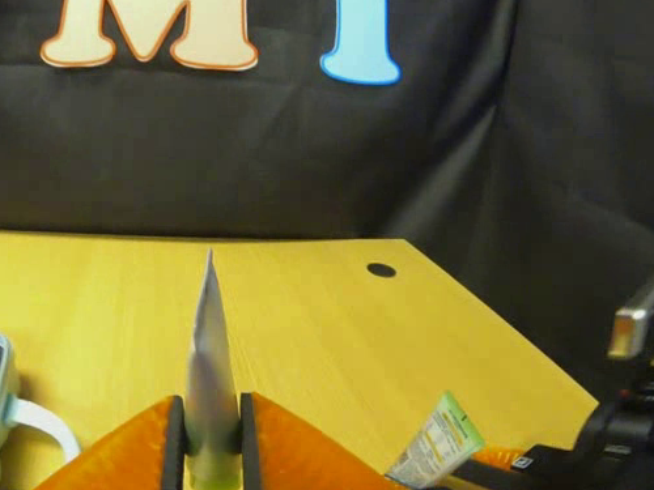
How far away from the viewer does the thin tube located at (208, 369) sit? [centimeters] about 10.3 cm
Find the real distance, not the image one, between the spot at pixel (55, 488) and the thin tube located at (208, 369). [centimeters] about 5.4 cm
If I drew a straight line from the spot at pixel (406, 391) to the spot at pixel (345, 263), how long would it be? [centimeters] about 32.8 cm
Relative to the camera, is the spot at pixel (55, 488) farther off than the spot at pixel (406, 391)? True or false? false
the depth at the spot at pixel (546, 101)? [centimeters] about 72.0 cm
